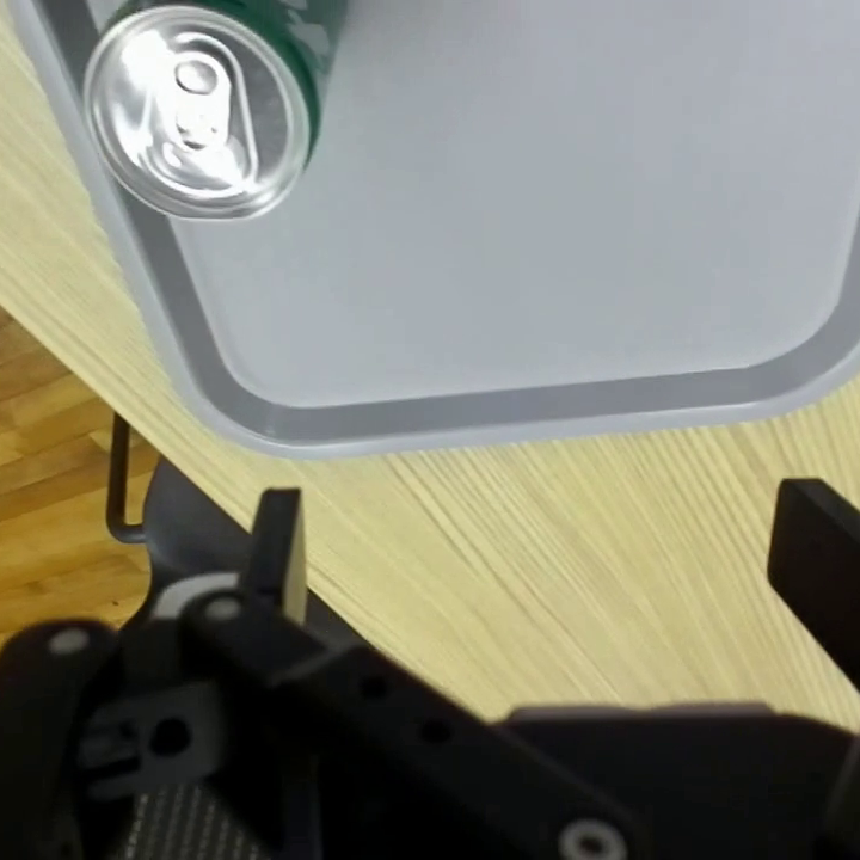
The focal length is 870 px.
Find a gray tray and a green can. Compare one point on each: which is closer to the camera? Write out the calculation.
Gray tray: pixel (591, 237), depth ≈ 34.7 cm
Green can: pixel (209, 67), depth ≈ 20.3 cm
Depths: 20.3 < 34.7
Answer: green can
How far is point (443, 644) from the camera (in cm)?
55.7
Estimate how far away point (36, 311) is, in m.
0.388
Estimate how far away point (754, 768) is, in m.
0.085
